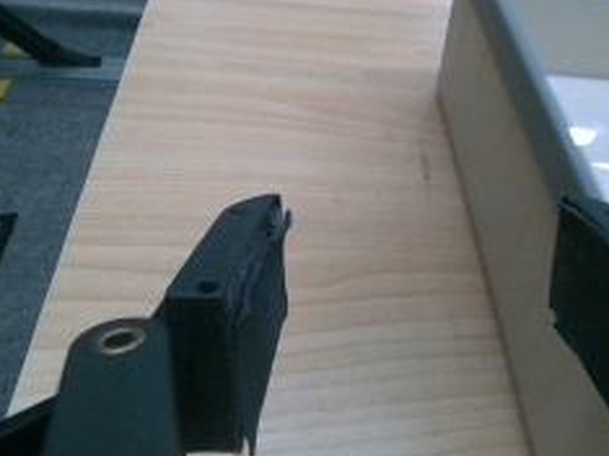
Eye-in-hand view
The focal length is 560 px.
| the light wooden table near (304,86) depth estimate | 30.0 cm |
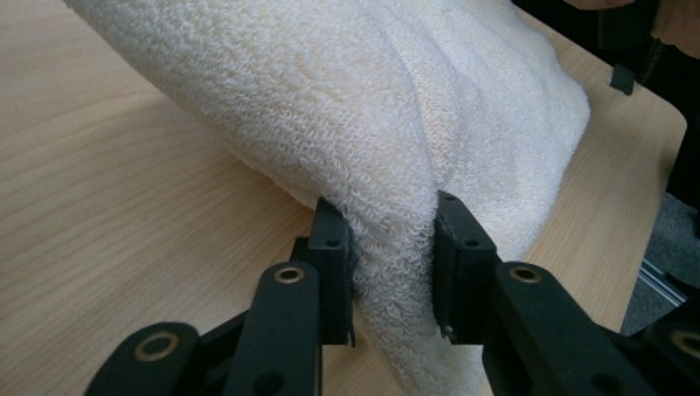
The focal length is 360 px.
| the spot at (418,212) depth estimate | 8.9 cm |
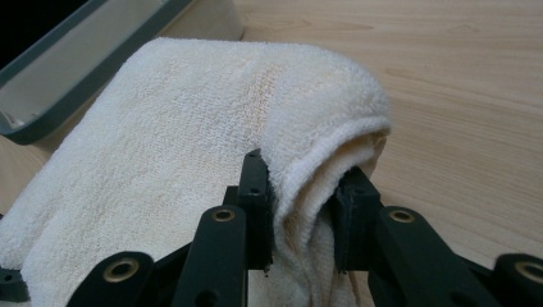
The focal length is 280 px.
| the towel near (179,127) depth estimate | 10.5 cm |
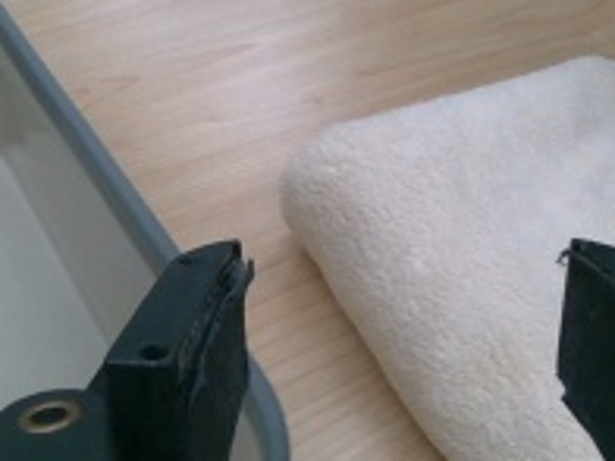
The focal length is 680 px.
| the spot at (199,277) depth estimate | 8.9 cm |
